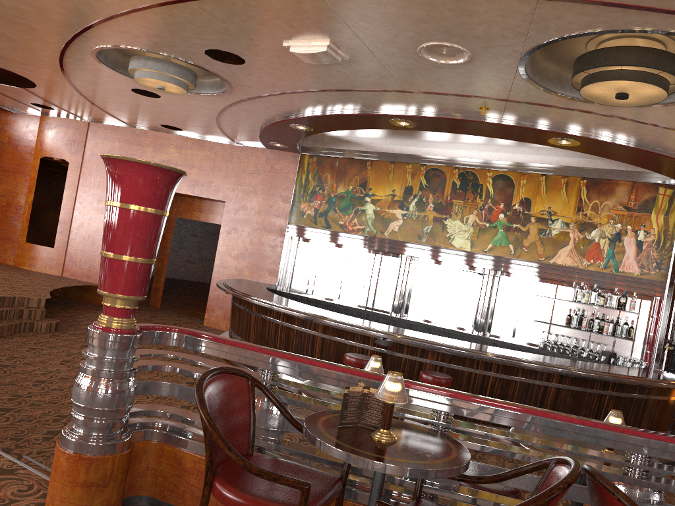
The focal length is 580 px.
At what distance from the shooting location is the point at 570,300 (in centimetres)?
842

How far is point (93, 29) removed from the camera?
595 centimetres

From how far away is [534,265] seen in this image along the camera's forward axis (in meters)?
8.73

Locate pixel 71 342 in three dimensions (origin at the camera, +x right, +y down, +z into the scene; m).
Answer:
(-3.56, 1.10, 7.83)

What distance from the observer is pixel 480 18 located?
4.13m

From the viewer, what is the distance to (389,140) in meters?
9.60

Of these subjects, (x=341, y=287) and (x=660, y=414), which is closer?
(x=660, y=414)

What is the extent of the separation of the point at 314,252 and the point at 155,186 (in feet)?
27.3

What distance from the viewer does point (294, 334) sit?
7.35 m

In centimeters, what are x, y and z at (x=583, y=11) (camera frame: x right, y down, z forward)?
(159, -161, 377)

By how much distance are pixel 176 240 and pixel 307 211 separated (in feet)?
38.4

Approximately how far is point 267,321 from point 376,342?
172cm

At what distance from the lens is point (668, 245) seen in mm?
7937

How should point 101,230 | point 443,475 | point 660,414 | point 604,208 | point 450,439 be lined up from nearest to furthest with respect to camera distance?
1. point 443,475
2. point 450,439
3. point 660,414
4. point 604,208
5. point 101,230

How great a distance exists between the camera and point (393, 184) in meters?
9.99

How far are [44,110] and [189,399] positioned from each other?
35.2 ft

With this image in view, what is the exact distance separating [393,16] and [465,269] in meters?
5.71

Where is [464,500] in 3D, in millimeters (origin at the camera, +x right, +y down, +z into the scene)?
(543, 1025, 2502)

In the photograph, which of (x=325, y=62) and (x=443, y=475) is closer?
(x=443, y=475)

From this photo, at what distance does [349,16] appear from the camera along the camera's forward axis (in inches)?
178

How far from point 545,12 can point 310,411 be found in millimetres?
4612

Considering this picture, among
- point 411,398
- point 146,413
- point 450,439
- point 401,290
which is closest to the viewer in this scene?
point 450,439

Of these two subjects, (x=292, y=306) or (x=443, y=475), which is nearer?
(x=443, y=475)
